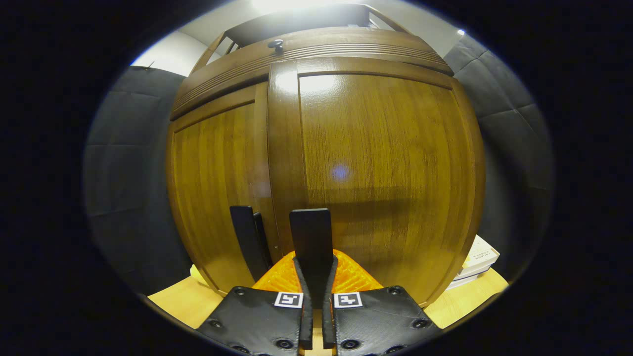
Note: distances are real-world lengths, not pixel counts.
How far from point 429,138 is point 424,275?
214 mm

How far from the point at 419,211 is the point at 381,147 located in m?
0.09

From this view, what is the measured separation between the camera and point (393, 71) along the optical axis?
13.4 centimetres

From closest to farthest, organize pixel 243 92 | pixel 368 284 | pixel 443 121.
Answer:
pixel 368 284, pixel 443 121, pixel 243 92

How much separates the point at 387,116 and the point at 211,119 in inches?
9.71

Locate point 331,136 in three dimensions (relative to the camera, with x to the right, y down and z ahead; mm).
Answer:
(13, -51, 153)

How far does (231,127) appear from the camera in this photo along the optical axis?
184 millimetres

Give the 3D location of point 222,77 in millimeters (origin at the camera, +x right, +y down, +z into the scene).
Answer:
(-164, -203, 178)

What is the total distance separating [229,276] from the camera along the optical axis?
22.3cm

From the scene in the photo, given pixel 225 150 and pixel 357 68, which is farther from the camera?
pixel 225 150

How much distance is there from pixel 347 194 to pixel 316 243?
0.07m

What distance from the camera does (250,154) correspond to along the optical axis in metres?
0.18

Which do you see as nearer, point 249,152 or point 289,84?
point 289,84

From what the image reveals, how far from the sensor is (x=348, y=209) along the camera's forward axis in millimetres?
158

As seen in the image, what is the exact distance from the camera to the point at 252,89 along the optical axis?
0.17 m

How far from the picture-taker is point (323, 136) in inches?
6.04

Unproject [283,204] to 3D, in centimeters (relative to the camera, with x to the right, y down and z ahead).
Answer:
(-3.6, 2.7, 16.1)

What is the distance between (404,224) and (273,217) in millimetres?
148

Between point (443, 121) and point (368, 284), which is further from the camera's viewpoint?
point (443, 121)

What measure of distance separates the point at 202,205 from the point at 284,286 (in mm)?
216

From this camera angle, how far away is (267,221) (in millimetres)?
174

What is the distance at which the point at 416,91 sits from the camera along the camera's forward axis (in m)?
0.13

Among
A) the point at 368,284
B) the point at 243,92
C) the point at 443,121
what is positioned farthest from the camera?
the point at 243,92
